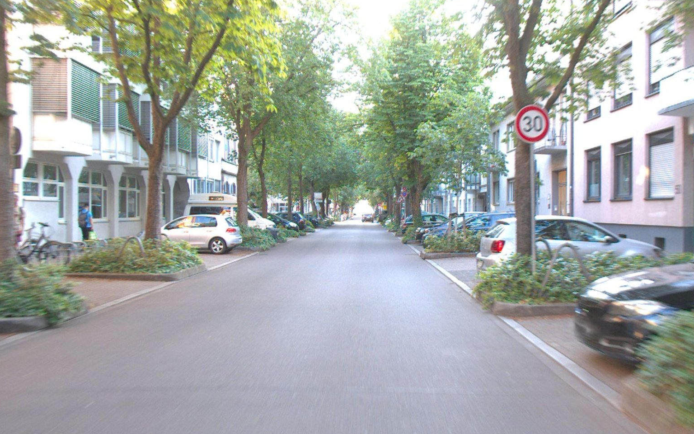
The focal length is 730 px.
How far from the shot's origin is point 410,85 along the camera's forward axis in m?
34.9

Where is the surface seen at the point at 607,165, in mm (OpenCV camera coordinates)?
(9402, -1768, 25862)

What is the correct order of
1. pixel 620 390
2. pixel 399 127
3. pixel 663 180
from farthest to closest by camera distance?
pixel 399 127 > pixel 663 180 > pixel 620 390

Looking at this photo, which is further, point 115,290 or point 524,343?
point 115,290

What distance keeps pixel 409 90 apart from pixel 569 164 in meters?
10.1

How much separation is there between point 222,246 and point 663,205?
16.2 meters

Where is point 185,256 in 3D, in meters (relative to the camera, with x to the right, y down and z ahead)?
(-4.14, 0.96, 18.96)

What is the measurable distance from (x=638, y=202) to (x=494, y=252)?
1045 cm

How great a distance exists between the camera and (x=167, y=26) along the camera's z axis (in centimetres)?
1335

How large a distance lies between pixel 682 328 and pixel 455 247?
19951 mm

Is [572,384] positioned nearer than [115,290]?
Yes

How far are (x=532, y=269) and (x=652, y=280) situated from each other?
17.0 ft

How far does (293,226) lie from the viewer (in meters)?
49.7

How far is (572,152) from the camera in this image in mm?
30110

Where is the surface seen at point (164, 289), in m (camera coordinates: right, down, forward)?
(-3.92, 1.49, 15.94)

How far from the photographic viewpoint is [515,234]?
14.6m

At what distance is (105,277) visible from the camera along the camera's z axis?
17.2 m

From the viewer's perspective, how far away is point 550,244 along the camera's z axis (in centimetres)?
1406

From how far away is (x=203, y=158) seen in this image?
45.0m

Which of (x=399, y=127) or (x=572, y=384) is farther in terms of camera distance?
(x=399, y=127)

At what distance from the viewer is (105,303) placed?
13290mm

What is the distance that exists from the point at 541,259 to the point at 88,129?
1914 centimetres

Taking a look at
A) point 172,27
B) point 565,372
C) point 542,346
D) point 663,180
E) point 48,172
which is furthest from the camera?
point 48,172
